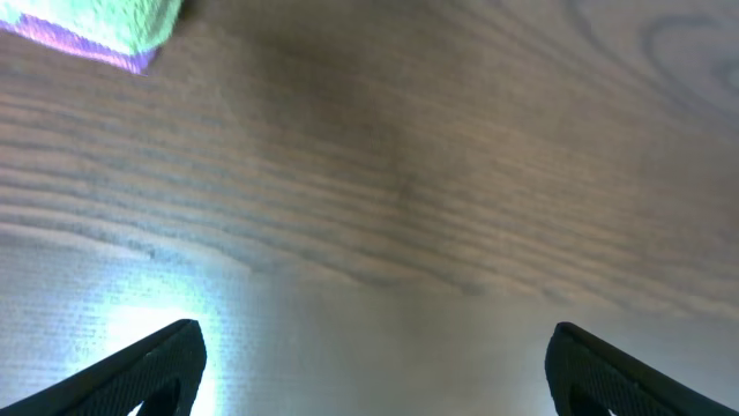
Operator: Is the gripper more to the left than the purple cloth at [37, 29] is?
[A] No
[B] Yes
Robot: [A]
Operator: Looking down the gripper's axis, how far ahead of the tips is the purple cloth?
[A] 1.9 centimeters
[B] 12.9 centimeters
[C] 3.6 centimeters
[D] 6.8 centimeters
Robot: [B]
Operator: Report the purple cloth's offset above or below the gripper's aim line in the gripper's frame.
[A] up 7.1 centimeters
[B] down 7.1 centimeters
Robot: [A]
